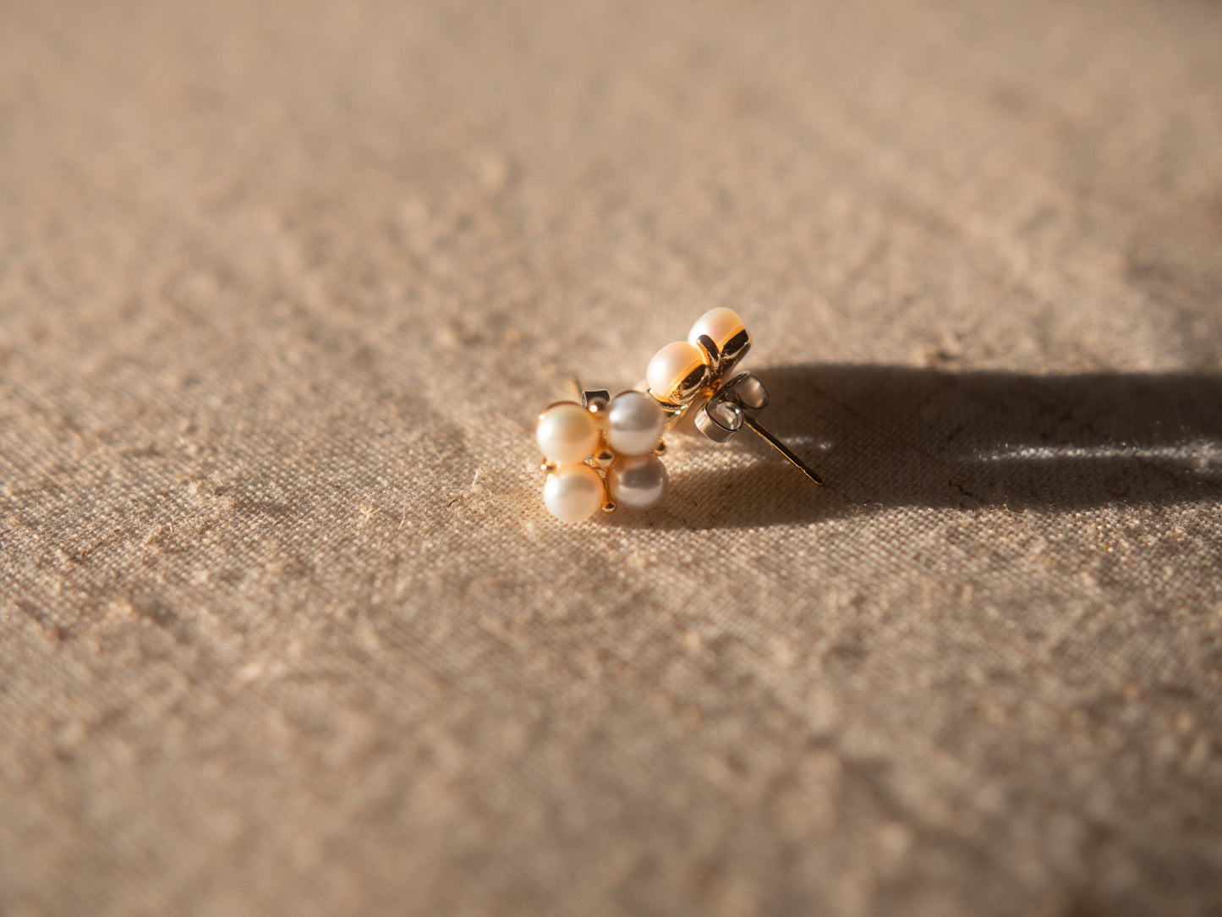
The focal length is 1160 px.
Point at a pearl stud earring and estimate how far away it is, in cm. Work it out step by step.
Position in the image: (714, 381)
Edge pixels: (680, 341), (816, 483)
Apparent size = sqrt((816 - 680)**2 + (483 - 341)**2) = 197 px
True size ~ 1.2 cm
Depth = focal length * true size / apparent size = 1160 * 1.2 / 197 = 7.1 cm
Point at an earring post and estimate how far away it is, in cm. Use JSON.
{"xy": [780, 447], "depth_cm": 7.3}
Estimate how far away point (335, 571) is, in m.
0.070
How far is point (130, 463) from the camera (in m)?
0.077
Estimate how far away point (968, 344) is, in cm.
8.4
